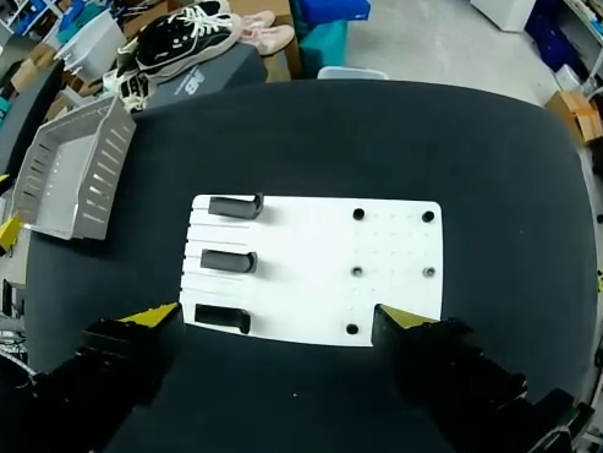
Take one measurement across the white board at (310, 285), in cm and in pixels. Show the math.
Real size: about 15.8 cm
Edges: (309, 343), (314, 198)
Size in pixels = sqrt((314 - 309)^2 + (343 - 198)^2) = 145 px
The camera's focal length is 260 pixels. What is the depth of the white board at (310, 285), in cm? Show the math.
Distance from the camera = focal length * real size / size in pixels = 260 * 15.8 / 145 = 28.3 cm
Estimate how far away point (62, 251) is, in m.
0.365
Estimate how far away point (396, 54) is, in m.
1.234
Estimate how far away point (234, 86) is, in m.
0.583
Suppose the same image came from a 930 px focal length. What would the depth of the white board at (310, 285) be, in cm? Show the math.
Distance from the camera = focal length * real size / size in pixels = 930 * 15.8 / 145 = 101.3 cm
